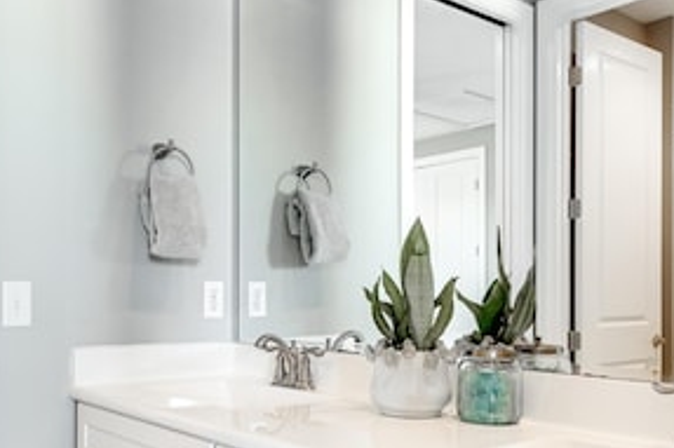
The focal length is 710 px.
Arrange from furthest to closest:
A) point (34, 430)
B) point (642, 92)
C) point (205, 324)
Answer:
point (205, 324) > point (34, 430) > point (642, 92)

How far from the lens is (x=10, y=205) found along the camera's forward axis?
5.31ft

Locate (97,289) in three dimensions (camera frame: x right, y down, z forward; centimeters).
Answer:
(-61, 17, 175)

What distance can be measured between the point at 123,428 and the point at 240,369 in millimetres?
563

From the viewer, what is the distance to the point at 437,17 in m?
1.72

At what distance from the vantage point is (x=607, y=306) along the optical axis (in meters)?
1.35

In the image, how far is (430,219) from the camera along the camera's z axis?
1679 millimetres

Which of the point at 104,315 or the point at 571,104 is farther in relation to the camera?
the point at 104,315

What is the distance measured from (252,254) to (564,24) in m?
1.00

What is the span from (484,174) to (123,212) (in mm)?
903

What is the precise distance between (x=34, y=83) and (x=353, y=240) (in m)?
0.87

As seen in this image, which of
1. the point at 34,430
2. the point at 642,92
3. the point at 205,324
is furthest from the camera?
the point at 205,324

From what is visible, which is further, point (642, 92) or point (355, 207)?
point (355, 207)

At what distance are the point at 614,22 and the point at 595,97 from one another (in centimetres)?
13

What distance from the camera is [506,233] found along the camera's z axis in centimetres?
151

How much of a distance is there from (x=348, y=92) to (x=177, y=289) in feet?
2.28

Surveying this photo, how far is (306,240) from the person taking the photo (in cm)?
197

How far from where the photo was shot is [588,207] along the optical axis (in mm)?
1391

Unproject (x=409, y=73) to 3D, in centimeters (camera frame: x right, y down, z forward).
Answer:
(17, -35, 182)

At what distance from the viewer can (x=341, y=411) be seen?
148 cm

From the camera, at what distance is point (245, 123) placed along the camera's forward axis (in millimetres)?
2099

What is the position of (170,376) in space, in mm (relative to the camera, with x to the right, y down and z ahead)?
(-453, 414, 1858)

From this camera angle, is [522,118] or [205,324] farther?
[205,324]
